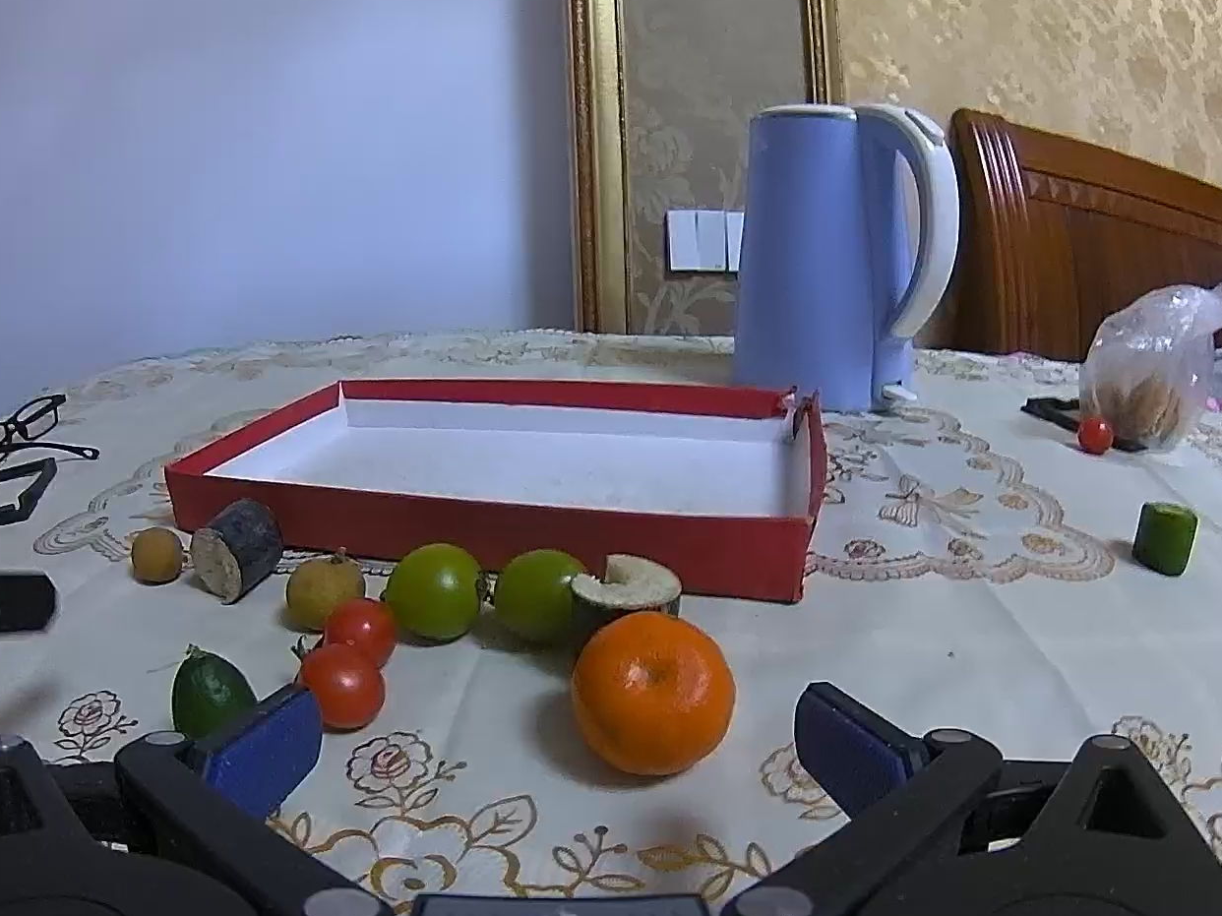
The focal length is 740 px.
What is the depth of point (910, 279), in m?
0.45
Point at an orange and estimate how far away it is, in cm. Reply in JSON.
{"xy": [654, 691], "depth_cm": 18.3}
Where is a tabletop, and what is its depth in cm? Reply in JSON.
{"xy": [962, 607], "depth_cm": 25.9}
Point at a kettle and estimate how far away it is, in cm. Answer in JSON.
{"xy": [839, 268], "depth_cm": 47.9}
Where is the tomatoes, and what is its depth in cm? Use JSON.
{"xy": [342, 684], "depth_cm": 21.0}
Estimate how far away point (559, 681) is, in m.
0.24
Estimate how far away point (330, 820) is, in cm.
18.0
